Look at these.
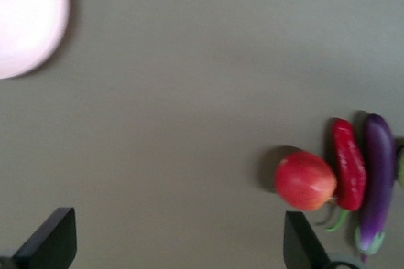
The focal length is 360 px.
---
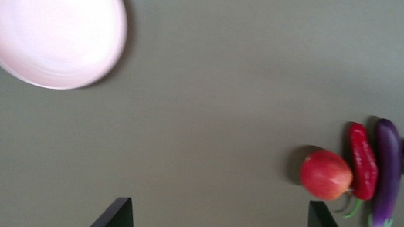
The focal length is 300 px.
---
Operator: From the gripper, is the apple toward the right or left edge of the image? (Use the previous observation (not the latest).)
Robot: Right.
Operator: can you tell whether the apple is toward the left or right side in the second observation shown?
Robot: Right.
